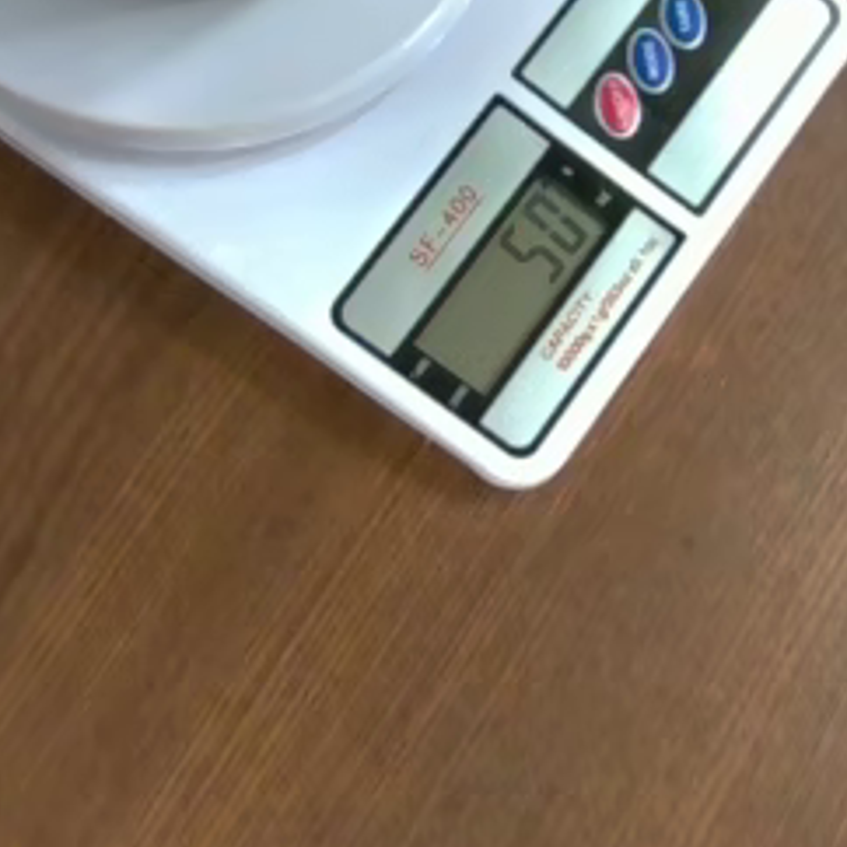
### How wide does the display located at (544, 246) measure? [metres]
0.021 metres.

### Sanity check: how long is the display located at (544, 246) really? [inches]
2.0 inches.

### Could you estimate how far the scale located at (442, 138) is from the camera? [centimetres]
26.3 centimetres.

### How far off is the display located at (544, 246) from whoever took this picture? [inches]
10.4 inches.

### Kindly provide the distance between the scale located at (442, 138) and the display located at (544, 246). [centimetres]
3.4 centimetres.

